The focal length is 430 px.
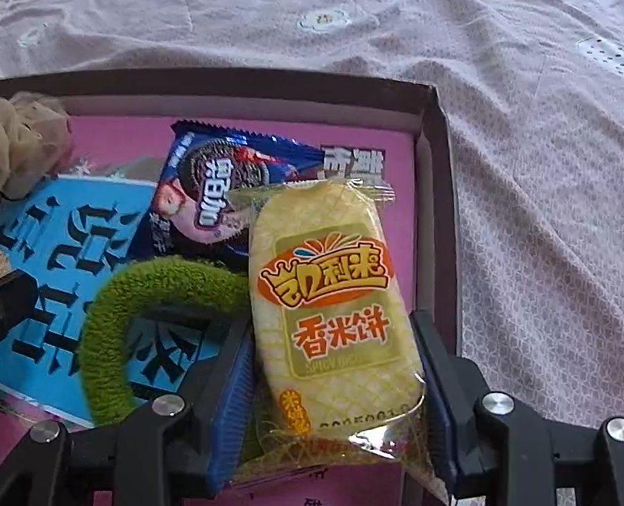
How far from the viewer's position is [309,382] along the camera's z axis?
0.10 metres

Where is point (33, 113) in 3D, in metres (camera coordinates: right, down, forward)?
(-0.144, -0.067, 0.176)

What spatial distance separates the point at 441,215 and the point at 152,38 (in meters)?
0.24

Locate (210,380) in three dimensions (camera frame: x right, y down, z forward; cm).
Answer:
(-2.2, 2.8, 8.8)

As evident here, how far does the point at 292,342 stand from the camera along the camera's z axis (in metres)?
0.10

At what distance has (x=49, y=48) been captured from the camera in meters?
0.28

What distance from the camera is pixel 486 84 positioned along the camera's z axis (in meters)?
0.22

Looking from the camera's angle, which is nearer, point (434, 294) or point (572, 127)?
point (434, 294)

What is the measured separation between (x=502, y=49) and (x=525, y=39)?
37mm

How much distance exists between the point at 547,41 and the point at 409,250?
22.8cm

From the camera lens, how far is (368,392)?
0.308 ft

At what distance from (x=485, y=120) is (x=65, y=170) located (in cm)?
23.3

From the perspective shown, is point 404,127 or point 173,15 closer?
point 404,127

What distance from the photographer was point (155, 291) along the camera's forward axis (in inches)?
5.22

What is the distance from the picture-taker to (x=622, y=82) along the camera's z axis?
23.7 cm

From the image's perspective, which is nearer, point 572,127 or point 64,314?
point 64,314

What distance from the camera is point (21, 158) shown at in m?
0.17
